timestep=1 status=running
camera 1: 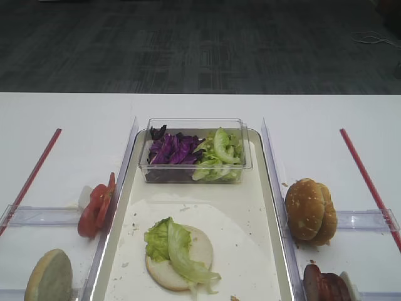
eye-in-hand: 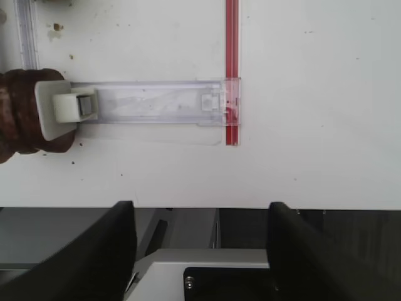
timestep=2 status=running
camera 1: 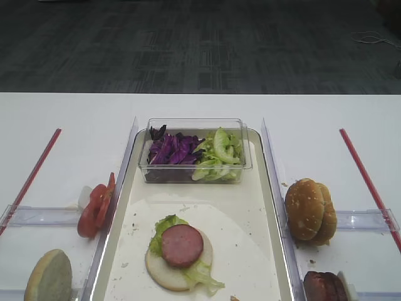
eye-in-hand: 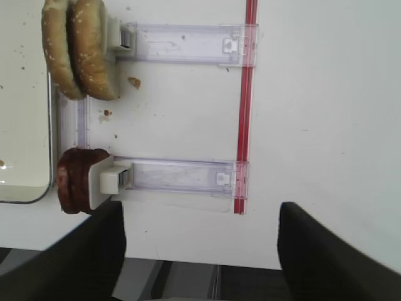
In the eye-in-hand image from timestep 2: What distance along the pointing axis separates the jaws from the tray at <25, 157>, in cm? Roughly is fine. 19
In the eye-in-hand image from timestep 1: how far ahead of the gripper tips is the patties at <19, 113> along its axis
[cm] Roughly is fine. 10
